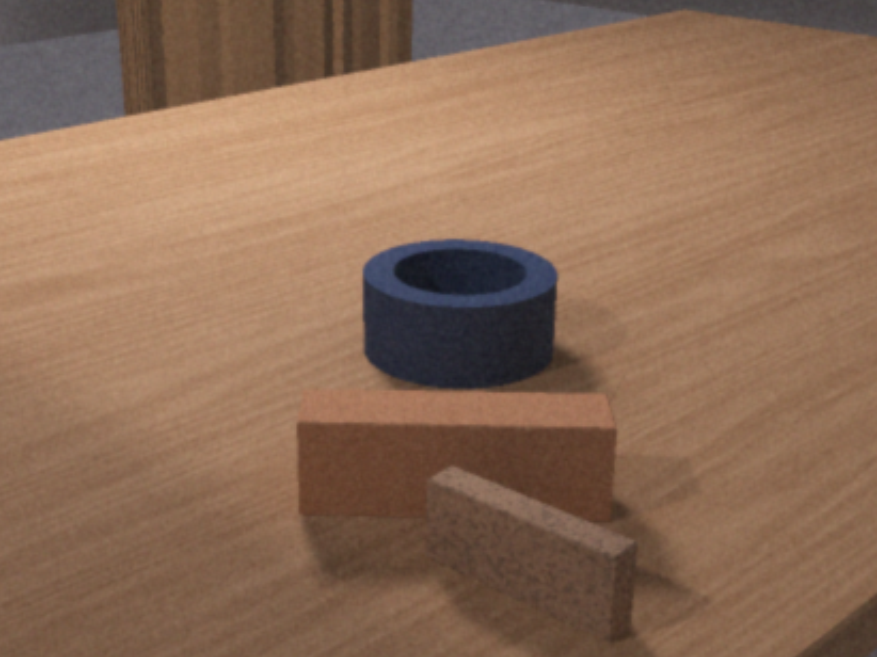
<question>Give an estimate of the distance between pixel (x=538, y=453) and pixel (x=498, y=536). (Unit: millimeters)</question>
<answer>60</answer>
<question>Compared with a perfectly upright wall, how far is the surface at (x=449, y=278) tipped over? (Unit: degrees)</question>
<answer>0</answer>
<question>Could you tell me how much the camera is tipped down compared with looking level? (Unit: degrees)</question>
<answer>23</answer>
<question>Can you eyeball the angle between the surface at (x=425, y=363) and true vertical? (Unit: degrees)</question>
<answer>0</answer>
